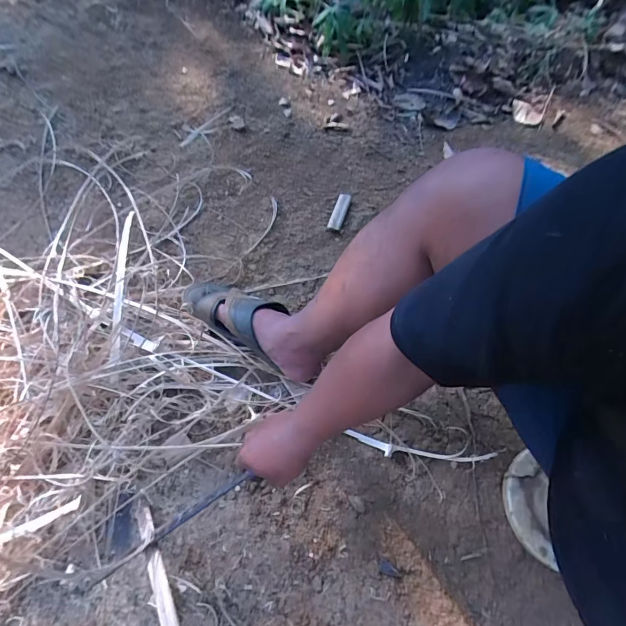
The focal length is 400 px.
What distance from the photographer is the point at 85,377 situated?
0.645 meters

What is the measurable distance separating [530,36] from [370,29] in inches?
22.66

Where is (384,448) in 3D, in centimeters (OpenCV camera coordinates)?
(12.5, 23.8, 70.4)

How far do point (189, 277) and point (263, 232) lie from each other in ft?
0.615

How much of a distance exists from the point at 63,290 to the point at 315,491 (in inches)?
23.08

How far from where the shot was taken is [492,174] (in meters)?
0.391

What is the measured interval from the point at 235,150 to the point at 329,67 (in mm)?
570

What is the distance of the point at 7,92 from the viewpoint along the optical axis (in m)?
1.068

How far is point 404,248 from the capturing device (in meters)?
0.446

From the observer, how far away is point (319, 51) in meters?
1.367

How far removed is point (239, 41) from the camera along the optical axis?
1.313 meters

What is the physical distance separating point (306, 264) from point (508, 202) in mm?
514

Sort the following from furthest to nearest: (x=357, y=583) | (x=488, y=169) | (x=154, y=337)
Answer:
(x=154, y=337) > (x=357, y=583) > (x=488, y=169)

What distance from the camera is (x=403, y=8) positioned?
1.319m

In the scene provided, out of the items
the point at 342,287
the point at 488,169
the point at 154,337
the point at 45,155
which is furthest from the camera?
the point at 45,155

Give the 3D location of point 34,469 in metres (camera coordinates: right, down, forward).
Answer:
(-0.441, 0.247, 0.635)

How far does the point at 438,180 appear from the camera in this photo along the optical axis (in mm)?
411

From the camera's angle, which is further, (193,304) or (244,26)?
(244,26)

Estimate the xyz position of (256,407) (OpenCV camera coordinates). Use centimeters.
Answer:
(-9.8, 16.3, 69.3)

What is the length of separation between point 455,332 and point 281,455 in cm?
30.7

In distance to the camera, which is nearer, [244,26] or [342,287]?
[342,287]

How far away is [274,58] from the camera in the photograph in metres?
1.319
